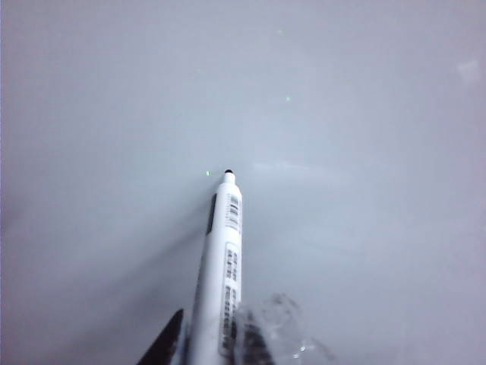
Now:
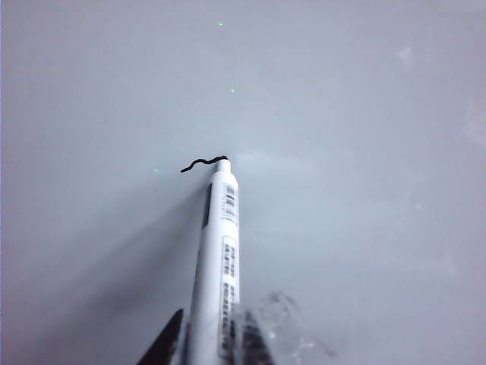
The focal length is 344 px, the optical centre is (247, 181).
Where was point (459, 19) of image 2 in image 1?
out of view
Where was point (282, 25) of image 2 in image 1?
[378, 19]
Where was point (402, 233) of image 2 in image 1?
out of view
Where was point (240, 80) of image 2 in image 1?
[326, 78]
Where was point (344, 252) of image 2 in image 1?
[429, 267]
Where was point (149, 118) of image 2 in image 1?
[227, 114]
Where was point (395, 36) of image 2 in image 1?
out of view
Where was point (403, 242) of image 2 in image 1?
out of view
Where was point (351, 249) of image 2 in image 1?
[438, 265]
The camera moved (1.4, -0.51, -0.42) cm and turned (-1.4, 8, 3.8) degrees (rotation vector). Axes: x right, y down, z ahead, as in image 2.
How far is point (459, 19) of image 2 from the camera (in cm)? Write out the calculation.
Match in image 1: out of view, so can't triangulate
Estimated depth: about 13.6 cm
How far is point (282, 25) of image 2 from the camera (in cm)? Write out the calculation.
Match in image 1: (378, 19)
Lens distortion: small
Without the rotation = (378, 19) rotated by (1.4, -8, -3.8) degrees = (316, 9)
Disparity in x = 316 - 282 = 34 px
Pixels from centre = 316 - 247 = 69 px
Depth = (focal length * move right - pixels from centre * move ahead) / disparity = (344 * 1.4 - 69 * (-0.42)) / 34 = (481.6 - (-28.98)) / 34 = 510.58 / 34 = 15.0 cm
